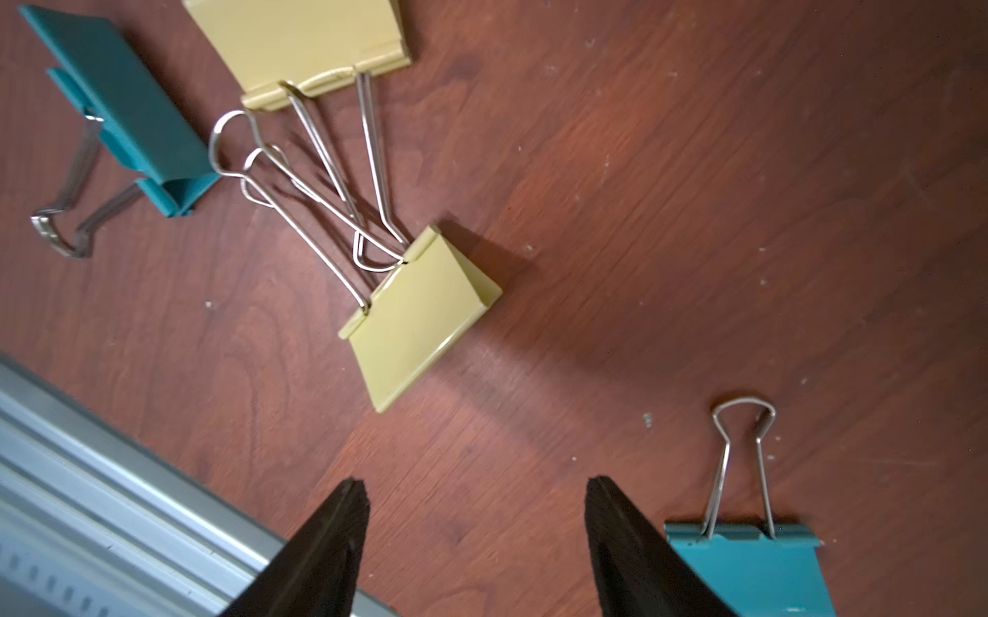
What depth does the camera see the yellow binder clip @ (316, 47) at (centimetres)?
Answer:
9.2
